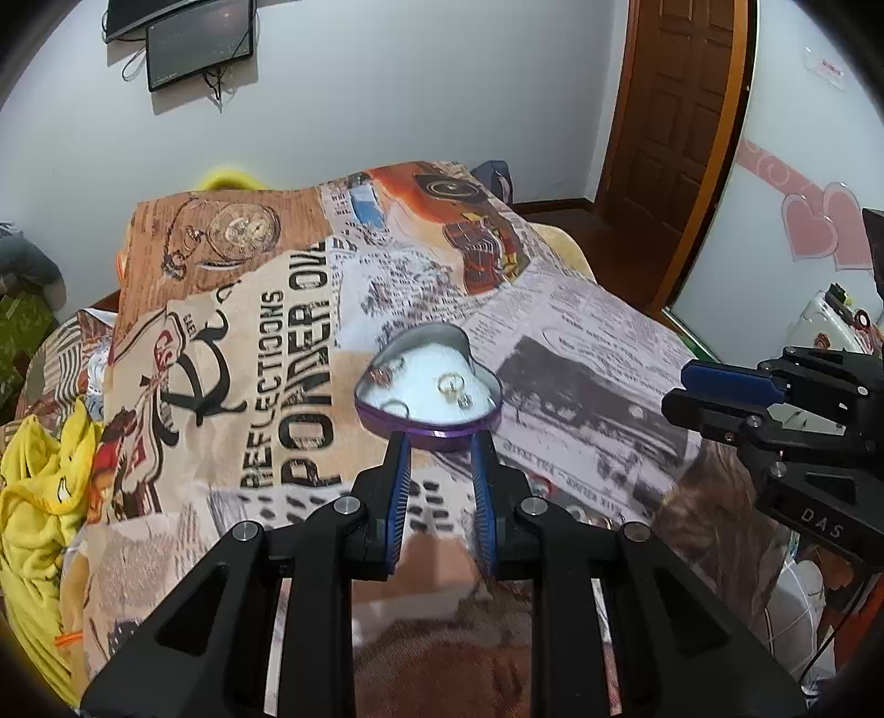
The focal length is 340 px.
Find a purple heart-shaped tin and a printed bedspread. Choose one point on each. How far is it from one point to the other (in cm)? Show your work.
Purple heart-shaped tin: at (434, 437), depth ≈ 21.6 cm
Printed bedspread: at (259, 305), depth ≈ 29.4 cm
Gap in the image plane ≈ 20.2 cm
Depth gap = 29.4 - 21.6 = 7.8 cm
Straight-line distance = √(gap in the image plane² + depth gap²) = √(20.2² + 7.8²) = 21.7 cm
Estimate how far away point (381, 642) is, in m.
0.11
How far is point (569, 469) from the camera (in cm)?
20.9
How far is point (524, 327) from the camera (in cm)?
30.8
